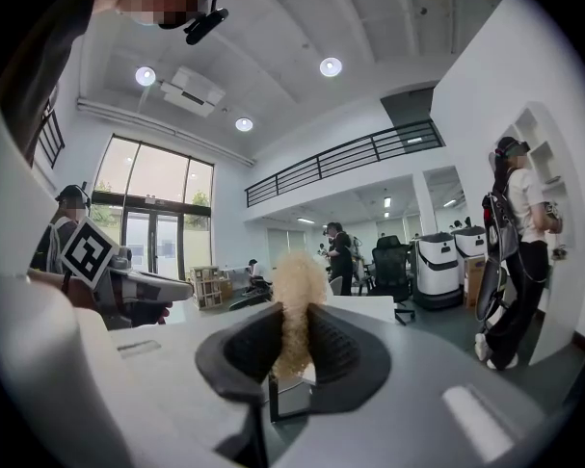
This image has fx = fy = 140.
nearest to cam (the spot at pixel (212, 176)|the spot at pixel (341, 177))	spot at pixel (341, 177)
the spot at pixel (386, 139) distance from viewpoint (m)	2.7
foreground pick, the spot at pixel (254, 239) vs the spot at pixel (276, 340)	spot at pixel (276, 340)
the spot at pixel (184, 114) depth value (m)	3.2
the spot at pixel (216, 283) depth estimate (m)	3.1
